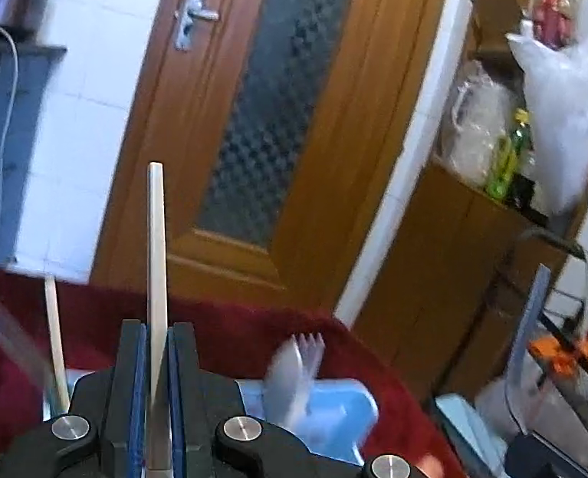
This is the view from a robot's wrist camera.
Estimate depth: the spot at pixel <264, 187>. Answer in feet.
5.0 feet
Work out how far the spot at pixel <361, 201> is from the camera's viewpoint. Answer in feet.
5.1 feet
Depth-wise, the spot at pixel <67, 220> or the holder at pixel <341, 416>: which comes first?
the holder at pixel <341, 416>
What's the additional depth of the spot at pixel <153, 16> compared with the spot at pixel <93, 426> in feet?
3.9 feet
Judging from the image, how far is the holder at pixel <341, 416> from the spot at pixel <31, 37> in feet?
4.4 feet
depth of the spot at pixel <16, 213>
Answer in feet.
4.5 feet
